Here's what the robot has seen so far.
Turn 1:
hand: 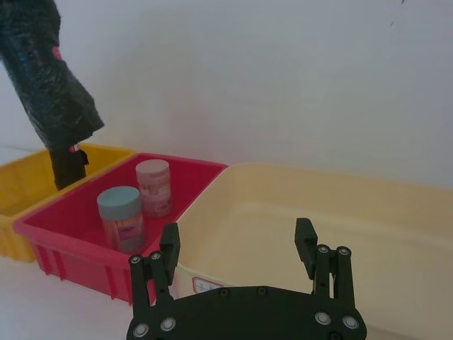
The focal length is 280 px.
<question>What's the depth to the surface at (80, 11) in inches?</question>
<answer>20 inches</answer>
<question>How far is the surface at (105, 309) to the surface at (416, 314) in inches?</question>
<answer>13 inches</answer>
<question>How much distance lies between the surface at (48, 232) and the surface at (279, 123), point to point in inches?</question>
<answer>14 inches</answer>
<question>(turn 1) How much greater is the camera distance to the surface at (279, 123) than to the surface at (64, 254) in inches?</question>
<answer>7 inches</answer>
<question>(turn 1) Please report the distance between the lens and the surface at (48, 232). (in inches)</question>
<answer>12 inches</answer>
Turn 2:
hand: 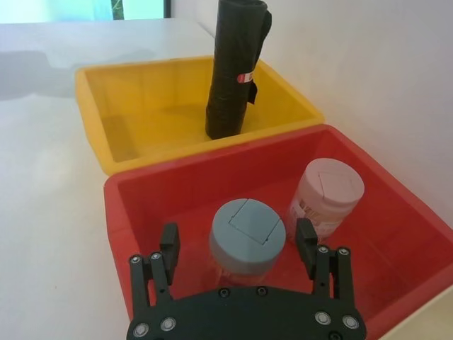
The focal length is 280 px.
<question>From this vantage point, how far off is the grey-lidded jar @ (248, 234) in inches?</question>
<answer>7 inches</answer>
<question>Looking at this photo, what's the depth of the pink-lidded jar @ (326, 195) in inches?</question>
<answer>8 inches</answer>
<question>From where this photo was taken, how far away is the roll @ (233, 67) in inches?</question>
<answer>12 inches</answer>
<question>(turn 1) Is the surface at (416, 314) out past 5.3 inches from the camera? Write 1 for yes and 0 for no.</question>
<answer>1</answer>
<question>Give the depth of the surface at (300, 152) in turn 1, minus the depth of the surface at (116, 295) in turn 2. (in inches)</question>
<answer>10 inches</answer>
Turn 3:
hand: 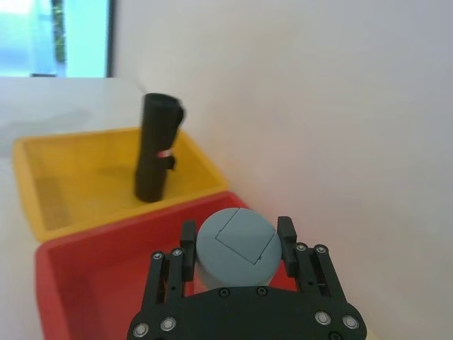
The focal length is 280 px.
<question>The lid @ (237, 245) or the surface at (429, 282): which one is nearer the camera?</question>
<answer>the lid @ (237, 245)</answer>
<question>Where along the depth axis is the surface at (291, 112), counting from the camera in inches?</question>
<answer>15 inches</answer>
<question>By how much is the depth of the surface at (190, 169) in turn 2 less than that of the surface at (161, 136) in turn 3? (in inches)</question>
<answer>5 inches</answer>
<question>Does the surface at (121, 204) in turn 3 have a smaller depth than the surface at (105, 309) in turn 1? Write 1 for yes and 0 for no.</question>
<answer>0</answer>
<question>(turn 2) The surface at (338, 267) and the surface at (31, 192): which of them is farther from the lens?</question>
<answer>the surface at (31, 192)</answer>
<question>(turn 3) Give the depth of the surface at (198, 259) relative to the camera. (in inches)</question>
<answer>6 inches</answer>
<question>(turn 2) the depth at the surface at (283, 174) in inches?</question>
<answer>12 inches</answer>
